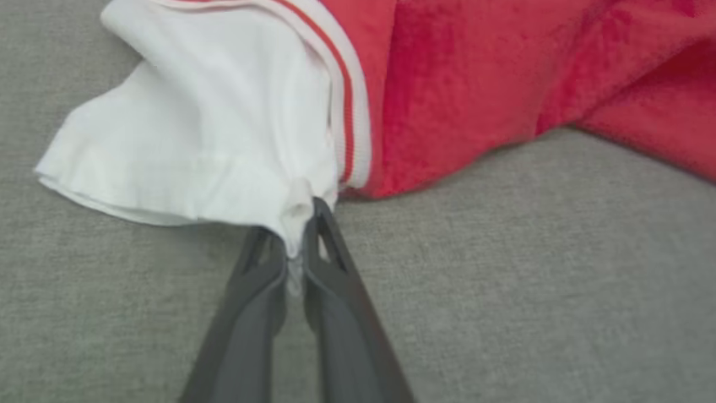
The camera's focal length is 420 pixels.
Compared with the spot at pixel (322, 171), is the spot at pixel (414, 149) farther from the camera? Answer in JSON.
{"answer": true}
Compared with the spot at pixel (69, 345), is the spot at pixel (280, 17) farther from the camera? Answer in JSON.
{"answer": true}
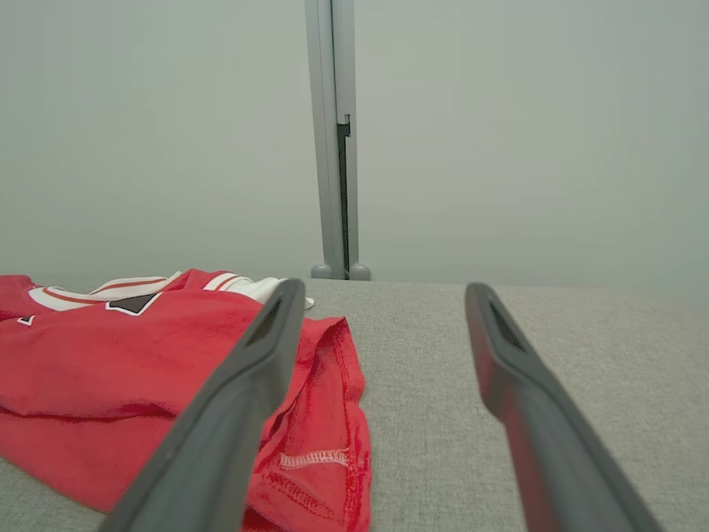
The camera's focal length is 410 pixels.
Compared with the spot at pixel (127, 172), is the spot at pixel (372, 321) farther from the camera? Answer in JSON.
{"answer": false}
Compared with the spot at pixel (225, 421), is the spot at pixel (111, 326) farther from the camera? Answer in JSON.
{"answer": true}
